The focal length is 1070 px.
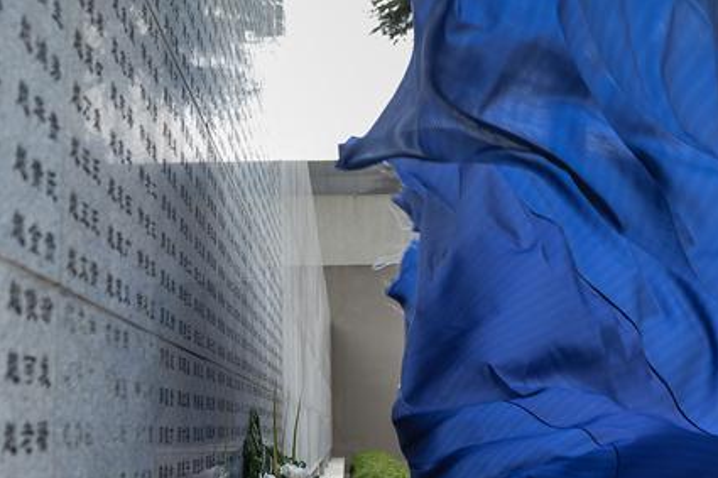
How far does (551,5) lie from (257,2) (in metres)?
3.58

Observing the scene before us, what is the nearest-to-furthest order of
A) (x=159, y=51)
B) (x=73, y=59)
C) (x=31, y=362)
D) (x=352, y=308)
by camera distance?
(x=31, y=362) < (x=73, y=59) < (x=159, y=51) < (x=352, y=308)

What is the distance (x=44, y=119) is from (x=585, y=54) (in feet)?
5.76

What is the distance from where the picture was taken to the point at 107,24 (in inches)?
86.6

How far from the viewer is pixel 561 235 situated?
3508 mm

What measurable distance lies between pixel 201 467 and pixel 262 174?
3402 mm

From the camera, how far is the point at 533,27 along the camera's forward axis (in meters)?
3.12

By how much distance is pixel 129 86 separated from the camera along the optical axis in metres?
2.41

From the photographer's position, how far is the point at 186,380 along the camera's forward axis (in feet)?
10.7

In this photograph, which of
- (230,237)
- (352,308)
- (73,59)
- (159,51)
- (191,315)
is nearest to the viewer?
(73,59)

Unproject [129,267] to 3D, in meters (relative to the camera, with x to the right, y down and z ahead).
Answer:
(-0.51, 0.06, 2.39)

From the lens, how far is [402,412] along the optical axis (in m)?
4.40

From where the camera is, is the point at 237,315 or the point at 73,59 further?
the point at 237,315

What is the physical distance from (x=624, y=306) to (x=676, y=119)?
0.73 m

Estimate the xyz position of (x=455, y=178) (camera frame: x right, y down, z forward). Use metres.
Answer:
(0.37, -0.23, 4.15)

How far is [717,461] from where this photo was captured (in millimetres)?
3133

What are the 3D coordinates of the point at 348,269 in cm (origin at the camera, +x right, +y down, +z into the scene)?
(-25, 76, 2683)

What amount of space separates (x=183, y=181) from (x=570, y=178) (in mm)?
1158

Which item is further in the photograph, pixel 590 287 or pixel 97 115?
pixel 590 287

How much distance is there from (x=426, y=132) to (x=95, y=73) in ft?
4.54

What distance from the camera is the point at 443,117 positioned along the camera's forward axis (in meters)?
3.22

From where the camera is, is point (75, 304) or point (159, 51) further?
point (159, 51)

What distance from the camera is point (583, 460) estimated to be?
370 centimetres
